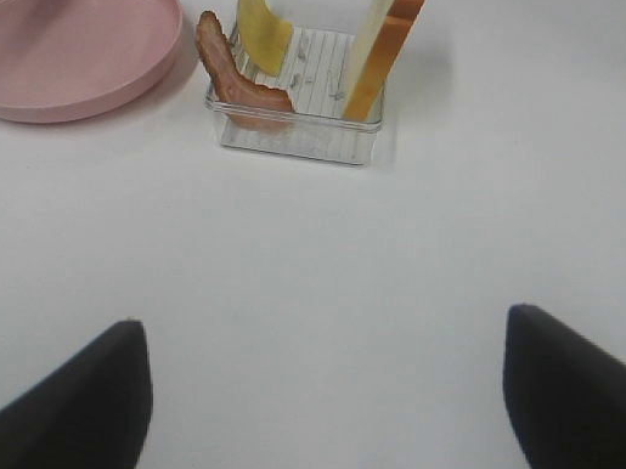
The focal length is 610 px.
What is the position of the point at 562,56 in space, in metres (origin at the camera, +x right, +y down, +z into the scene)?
(0.235, -0.168, 0.566)

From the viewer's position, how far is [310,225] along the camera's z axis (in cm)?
43.6

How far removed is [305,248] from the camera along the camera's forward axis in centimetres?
42.3

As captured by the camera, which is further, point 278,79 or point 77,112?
point 278,79

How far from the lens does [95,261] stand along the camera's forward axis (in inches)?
16.09

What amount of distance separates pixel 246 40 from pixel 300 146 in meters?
0.113

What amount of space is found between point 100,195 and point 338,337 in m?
0.202

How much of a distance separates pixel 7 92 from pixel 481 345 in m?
0.411

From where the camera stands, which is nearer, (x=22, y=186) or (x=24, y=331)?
(x=24, y=331)

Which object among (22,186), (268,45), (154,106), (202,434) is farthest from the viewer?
(268,45)

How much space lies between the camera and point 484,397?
1.202 ft

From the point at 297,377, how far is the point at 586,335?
0.614 feet

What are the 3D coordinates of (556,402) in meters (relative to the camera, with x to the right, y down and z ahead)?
(0.039, 0.027, 0.100)

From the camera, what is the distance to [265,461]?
34.0 centimetres

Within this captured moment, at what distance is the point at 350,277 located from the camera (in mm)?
411

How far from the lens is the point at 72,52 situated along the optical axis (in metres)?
0.526

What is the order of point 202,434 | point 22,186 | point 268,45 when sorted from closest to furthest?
point 202,434, point 22,186, point 268,45

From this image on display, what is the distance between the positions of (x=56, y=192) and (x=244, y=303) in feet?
0.546

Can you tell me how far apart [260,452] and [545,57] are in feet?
1.435

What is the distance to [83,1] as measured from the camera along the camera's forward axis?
0.569 meters

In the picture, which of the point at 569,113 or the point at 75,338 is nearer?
the point at 75,338

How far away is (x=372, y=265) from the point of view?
1.369 feet

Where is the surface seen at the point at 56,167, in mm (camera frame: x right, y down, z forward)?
(-191, -51, 456)
